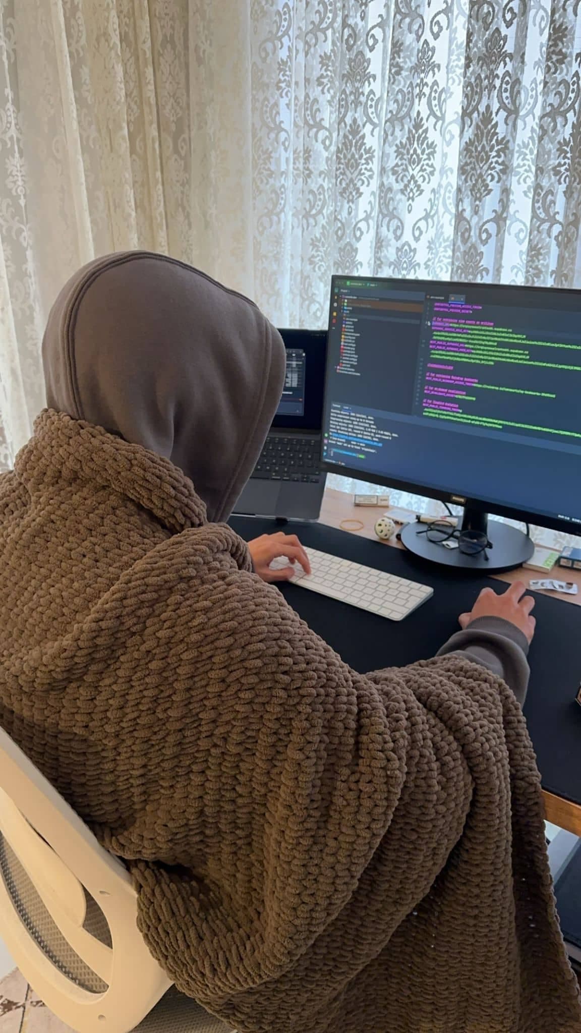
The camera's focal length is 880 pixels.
Input: Calculate the distance from the white wireless keyboard at 358,586 to the open laptop at 293,437. [metres] Roughly is fine. Answer in a sentence.
Output: Taking depth into account, the white wireless keyboard at 358,586 and the open laptop at 293,437 are 0.4 m apart.
Input: Next: overall length of the open laptop. [metres] Roughly is fine. Answer in a sentence.
Output: In the real world, the longest dimension of the open laptop is about 0.4 m.
Input: Does the grey hooded head covering measure wider than 0.6 m across?
Output: no
Input: In this picture, how far from the camera is the laptop keyboard at 289,460? [metres] Roughly is fine. Answer in a sentence.
Output: The scene depth at the laptop keyboard at 289,460 is 1.7 m.
Input: Tell me the distance from the viewpoint to the grey hooded head covering. [metres] Roughly is fine. Answer in a sentence.
Output: Along the camera's viewing axis, the grey hooded head covering is 1.0 m out.
